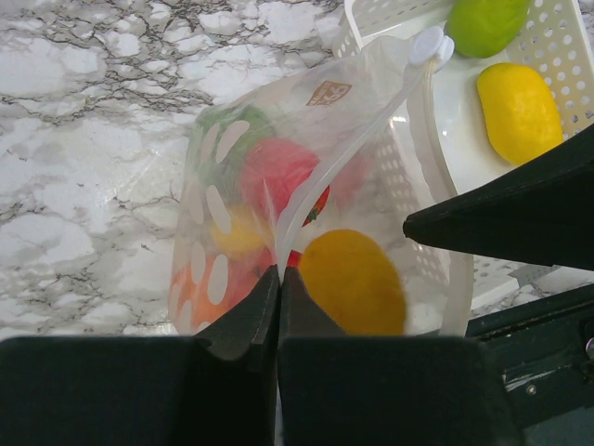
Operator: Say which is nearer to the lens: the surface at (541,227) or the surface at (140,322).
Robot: surface at (541,227)
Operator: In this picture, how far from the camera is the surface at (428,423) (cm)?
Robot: 3
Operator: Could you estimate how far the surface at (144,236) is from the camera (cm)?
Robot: 36
